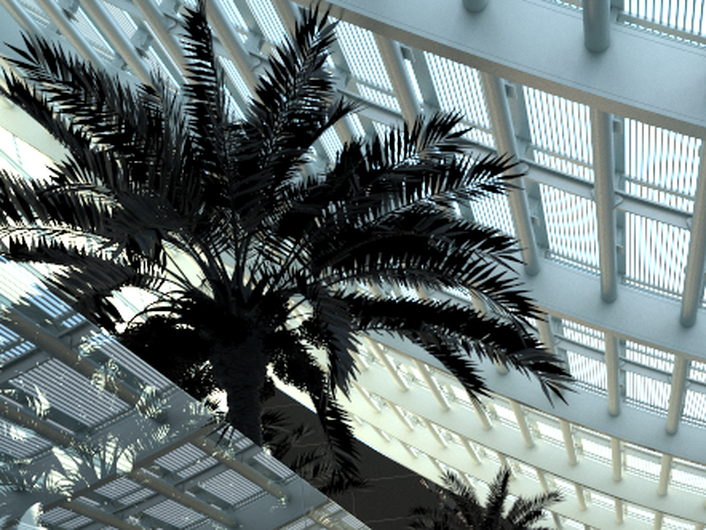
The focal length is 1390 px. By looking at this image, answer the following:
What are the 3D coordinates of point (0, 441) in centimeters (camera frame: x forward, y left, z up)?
(378, 92, -46)

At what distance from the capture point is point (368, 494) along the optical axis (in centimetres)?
4156

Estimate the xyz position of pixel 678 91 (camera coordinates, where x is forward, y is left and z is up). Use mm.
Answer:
(10553, -2356, 1233)

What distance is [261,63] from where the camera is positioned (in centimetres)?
1483

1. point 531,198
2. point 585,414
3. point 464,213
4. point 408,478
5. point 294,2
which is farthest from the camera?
point 408,478

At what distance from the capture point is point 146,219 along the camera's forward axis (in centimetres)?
959

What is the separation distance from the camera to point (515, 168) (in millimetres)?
13769

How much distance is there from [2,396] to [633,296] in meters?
13.2

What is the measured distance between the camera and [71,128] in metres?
11.5

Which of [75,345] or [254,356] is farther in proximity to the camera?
[254,356]

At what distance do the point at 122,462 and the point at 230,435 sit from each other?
4.65ft

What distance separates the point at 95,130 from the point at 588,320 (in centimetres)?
716

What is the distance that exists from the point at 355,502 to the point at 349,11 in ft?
103

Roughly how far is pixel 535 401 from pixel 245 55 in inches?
378

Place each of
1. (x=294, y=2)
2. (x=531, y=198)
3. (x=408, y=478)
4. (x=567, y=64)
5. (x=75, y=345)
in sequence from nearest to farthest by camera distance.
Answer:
(x=75, y=345)
(x=567, y=64)
(x=294, y=2)
(x=531, y=198)
(x=408, y=478)

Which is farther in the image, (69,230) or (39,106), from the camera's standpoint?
(39,106)

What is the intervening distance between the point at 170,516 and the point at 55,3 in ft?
41.3

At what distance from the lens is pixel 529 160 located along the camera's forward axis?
13918 mm

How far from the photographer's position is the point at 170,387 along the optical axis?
17.5 ft

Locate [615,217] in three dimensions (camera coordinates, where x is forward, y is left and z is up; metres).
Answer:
(14.95, -2.73, 0.50)

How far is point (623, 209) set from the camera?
13664 mm

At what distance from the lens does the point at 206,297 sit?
10686 mm

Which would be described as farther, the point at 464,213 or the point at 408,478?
the point at 408,478
